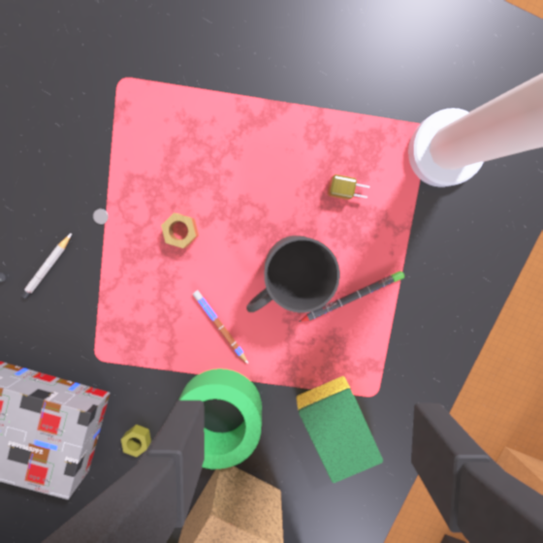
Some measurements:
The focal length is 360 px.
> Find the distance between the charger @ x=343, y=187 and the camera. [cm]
roughly 43.0 centimeters
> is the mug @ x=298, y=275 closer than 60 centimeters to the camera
yep
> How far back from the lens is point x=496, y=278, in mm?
roughly 473 millimeters
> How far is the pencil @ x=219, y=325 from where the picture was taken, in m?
roughly 0.468 meters
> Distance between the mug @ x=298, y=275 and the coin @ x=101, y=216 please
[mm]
roughly 263 millimeters
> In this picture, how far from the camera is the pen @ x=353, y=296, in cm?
roughly 46.3 centimeters
